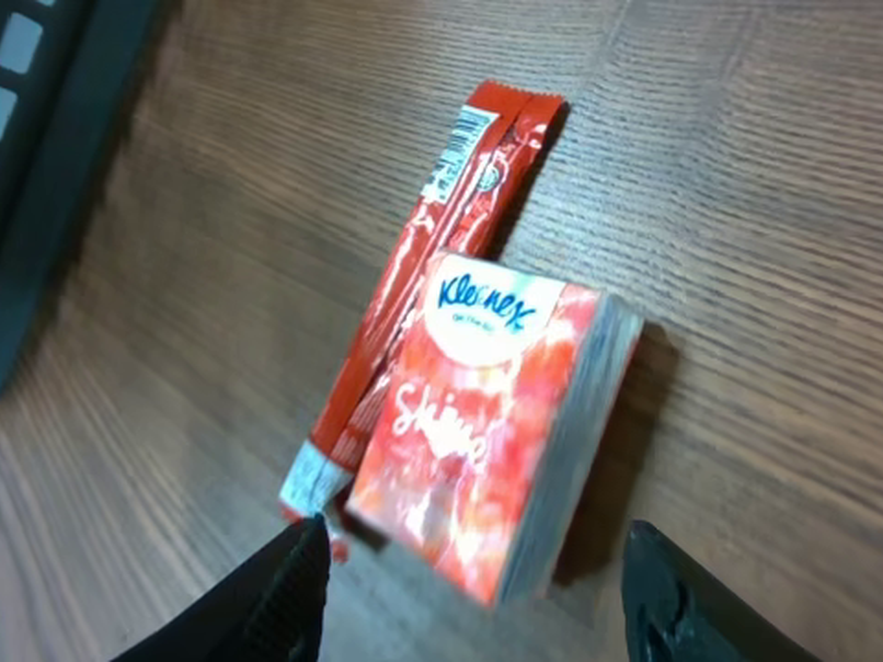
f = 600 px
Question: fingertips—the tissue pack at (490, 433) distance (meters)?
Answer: 0.041m

